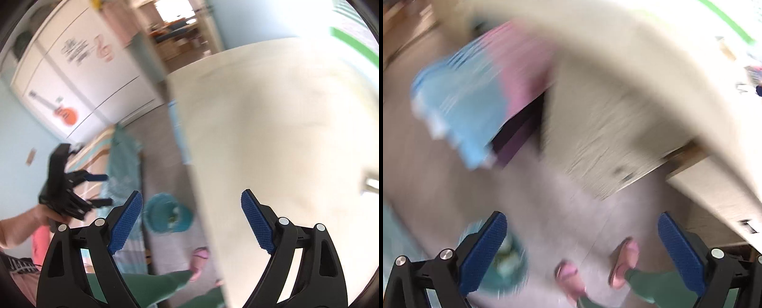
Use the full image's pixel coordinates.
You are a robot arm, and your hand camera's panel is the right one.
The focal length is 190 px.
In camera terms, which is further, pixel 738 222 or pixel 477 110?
pixel 477 110

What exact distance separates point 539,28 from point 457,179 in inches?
32.93

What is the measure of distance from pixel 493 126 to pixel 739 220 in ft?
2.305

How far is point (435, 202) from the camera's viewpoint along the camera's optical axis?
732 mm

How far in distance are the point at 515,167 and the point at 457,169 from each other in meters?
0.310

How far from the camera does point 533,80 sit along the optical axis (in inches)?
23.61

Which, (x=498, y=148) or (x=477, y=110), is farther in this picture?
(x=498, y=148)

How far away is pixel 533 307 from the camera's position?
0.630 meters

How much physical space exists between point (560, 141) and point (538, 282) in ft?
2.047

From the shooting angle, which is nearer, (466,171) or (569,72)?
(569,72)

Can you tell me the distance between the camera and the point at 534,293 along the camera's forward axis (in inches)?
26.20

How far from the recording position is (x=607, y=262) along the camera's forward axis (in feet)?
2.595

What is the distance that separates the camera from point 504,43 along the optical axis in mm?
645

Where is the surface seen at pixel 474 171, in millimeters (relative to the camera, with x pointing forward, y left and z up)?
(842, 484, -81)

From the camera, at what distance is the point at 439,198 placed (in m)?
0.744

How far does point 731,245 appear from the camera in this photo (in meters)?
0.531

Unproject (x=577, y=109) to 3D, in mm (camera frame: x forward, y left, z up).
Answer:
(454, -11, 109)
